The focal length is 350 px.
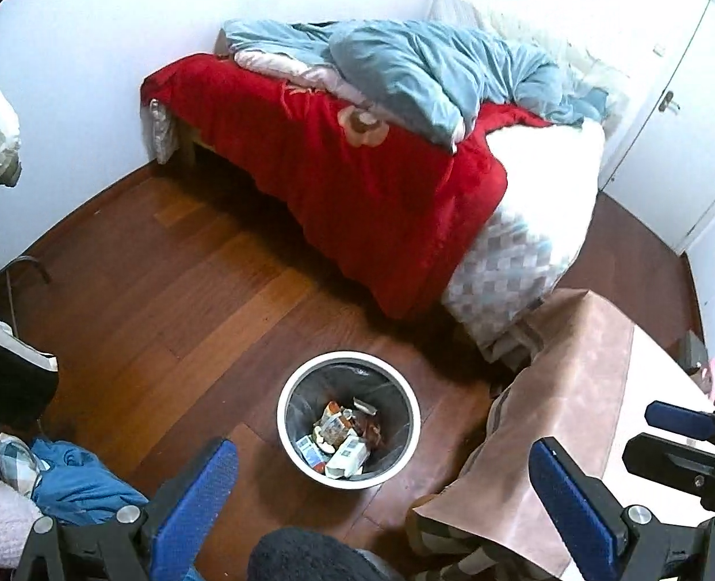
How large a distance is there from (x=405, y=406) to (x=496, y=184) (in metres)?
0.490

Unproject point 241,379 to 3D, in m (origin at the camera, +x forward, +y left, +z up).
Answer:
(0.847, 0.298, -0.219)

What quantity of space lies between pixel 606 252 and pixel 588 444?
5.316ft

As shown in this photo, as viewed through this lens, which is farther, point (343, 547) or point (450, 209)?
point (450, 209)

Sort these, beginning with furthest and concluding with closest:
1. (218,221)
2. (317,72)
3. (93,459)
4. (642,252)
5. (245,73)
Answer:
1. (642,252)
2. (218,221)
3. (245,73)
4. (317,72)
5. (93,459)

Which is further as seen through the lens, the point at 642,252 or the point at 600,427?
the point at 642,252

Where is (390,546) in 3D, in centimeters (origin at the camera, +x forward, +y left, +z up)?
(64.0, -6.7, -57.0)

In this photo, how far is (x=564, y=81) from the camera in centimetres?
167.6

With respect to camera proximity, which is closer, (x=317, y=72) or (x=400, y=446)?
(x=400, y=446)

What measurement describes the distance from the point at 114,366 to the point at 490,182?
104.8 cm

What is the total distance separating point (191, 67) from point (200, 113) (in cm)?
22.8

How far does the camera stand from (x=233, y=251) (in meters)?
1.113

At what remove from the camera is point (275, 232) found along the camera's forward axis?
46.95 inches

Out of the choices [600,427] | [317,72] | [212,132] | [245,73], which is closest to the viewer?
[600,427]

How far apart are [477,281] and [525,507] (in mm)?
512

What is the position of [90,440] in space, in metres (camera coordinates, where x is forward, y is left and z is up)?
(0.655, 0.703, -0.352)

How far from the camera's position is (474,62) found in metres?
1.030

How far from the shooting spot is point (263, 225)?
120.6 centimetres

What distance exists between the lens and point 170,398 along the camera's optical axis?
777 mm

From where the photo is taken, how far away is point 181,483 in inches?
3.20

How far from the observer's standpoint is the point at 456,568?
0.404 metres

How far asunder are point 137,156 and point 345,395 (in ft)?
4.363

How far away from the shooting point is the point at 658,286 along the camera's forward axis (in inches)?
61.33
